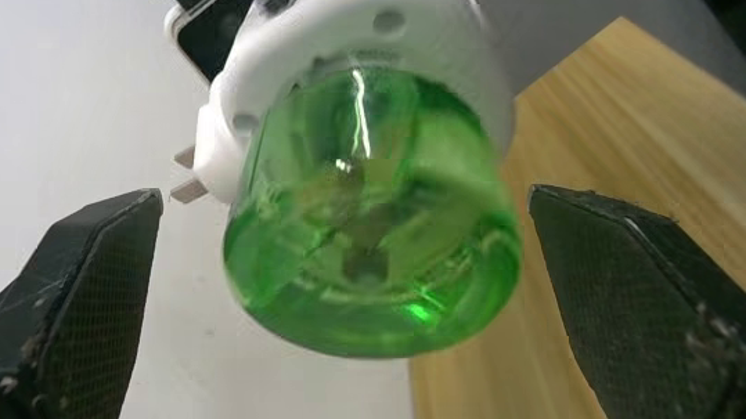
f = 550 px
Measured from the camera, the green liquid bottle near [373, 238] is 8.8 cm away.
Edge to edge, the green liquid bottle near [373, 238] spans 4.7 cm.
